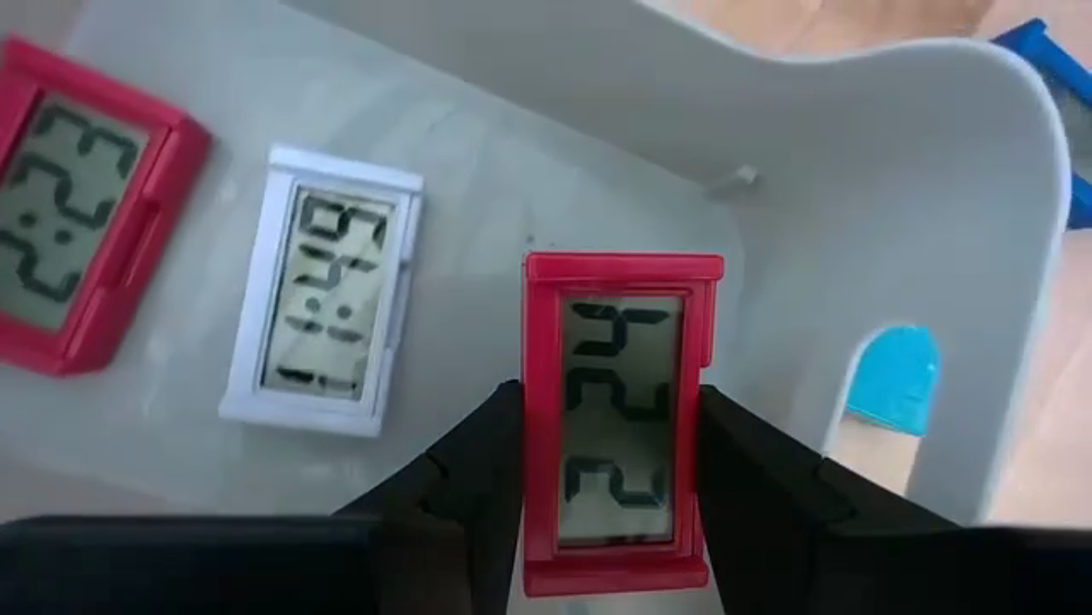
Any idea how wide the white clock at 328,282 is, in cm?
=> 3.8
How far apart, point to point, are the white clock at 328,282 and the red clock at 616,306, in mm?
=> 80
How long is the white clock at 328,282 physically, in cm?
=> 6.8
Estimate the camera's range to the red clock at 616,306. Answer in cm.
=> 9.6
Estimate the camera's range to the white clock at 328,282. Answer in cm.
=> 13.9
